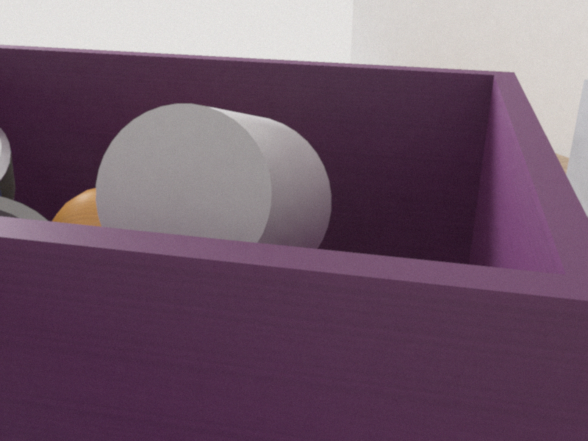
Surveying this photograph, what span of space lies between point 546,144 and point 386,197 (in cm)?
16.3

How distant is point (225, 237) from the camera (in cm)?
22.3

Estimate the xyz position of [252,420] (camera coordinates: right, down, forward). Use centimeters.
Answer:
(-1.1, 5.2, 17.5)

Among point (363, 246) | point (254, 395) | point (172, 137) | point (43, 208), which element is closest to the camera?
point (254, 395)

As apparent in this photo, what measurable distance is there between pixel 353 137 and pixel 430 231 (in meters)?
0.075

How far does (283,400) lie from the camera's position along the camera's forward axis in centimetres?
17.1

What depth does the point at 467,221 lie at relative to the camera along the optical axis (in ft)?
1.325

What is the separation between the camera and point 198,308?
6.49 inches

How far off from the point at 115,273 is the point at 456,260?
288 mm

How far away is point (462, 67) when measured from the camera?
4.428 meters

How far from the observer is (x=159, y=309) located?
167mm

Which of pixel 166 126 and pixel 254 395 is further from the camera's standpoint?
pixel 166 126

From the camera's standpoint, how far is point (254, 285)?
15.9 centimetres

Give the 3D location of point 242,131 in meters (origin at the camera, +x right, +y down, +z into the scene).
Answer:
(-0.017, -0.029, 0.222)

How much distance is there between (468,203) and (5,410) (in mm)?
286

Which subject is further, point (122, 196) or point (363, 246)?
point (363, 246)

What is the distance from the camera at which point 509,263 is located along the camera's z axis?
24.4cm

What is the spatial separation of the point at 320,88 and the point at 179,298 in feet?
0.815

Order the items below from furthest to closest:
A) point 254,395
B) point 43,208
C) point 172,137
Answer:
point 43,208 > point 172,137 > point 254,395

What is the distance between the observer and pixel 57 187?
0.452m

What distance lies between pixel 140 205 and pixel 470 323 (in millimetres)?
121

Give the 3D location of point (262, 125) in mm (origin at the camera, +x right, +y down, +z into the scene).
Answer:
(-12, -37, 262)

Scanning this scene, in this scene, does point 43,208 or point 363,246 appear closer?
point 363,246
